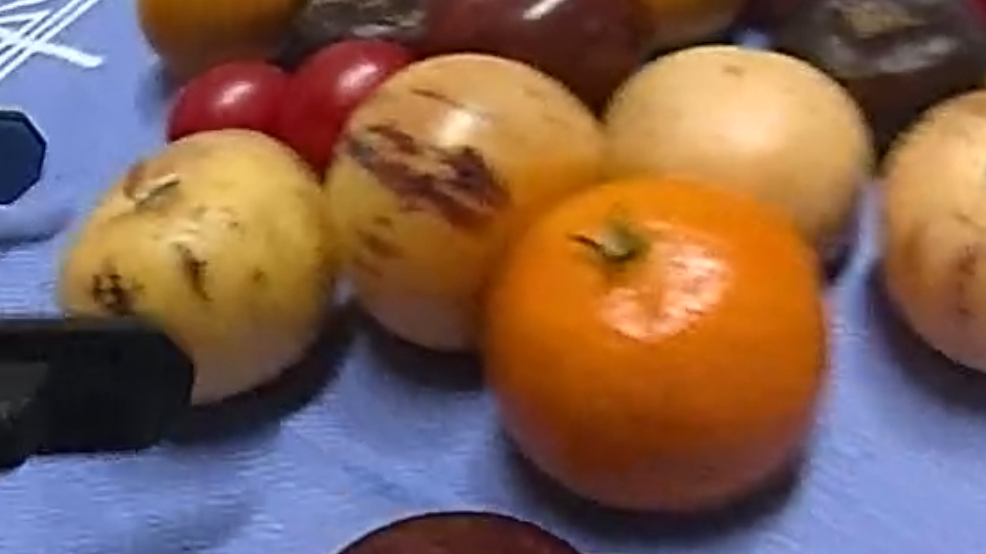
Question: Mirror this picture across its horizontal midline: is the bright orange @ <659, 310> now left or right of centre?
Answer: Right

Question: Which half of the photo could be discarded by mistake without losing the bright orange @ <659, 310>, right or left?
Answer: Left

